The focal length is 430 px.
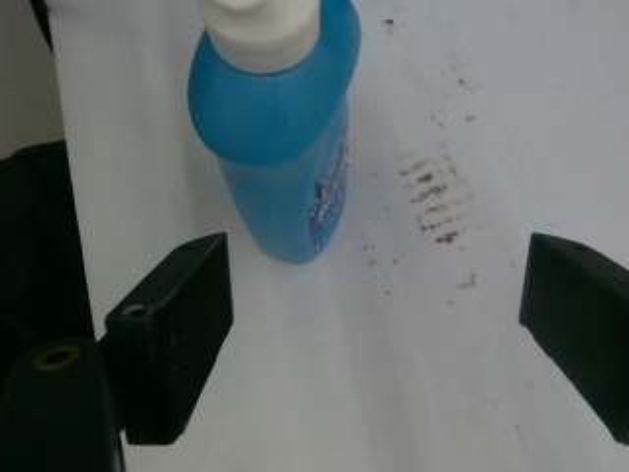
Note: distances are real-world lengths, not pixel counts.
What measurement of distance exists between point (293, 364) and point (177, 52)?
9.86 inches

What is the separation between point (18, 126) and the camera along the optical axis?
1020mm

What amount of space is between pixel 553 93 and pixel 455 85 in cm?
7.6

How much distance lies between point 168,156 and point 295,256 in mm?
127

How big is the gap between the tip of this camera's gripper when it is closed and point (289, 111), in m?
0.054

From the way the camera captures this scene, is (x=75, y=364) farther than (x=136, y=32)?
No

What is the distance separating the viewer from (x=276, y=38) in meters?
0.113

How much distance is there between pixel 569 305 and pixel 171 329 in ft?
0.250

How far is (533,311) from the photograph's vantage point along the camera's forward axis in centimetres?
9.8

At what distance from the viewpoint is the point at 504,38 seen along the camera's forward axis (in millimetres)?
330

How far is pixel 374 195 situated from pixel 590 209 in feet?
0.503

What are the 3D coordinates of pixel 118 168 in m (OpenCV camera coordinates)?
(-0.138, -0.048, 0.310)

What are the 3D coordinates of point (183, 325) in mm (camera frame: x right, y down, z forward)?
(-23, 16, 77)

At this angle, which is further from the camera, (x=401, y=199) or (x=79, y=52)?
(x=79, y=52)

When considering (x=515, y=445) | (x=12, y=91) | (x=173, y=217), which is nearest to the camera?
(x=515, y=445)

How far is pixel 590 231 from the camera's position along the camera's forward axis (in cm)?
28.6

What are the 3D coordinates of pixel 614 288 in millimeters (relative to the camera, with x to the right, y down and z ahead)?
(53, 9, 72)

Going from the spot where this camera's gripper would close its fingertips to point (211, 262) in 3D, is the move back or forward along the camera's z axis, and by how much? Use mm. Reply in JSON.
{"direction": "back", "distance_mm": 22}

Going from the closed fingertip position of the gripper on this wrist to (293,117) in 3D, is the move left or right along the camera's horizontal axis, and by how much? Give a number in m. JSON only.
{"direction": "left", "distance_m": 0.021}

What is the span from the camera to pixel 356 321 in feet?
0.901

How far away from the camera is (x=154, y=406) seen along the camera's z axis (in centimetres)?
7.1

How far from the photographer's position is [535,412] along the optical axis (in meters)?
0.256

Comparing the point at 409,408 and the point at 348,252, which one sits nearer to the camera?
the point at 409,408

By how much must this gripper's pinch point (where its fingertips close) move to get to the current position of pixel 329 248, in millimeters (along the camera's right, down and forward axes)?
(-5, 2, 177)

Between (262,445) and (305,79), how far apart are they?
0.217 m

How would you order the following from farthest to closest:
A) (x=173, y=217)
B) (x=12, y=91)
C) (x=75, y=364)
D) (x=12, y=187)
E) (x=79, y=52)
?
(x=12, y=91) > (x=12, y=187) > (x=79, y=52) > (x=173, y=217) > (x=75, y=364)

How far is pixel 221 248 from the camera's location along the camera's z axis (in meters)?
0.096
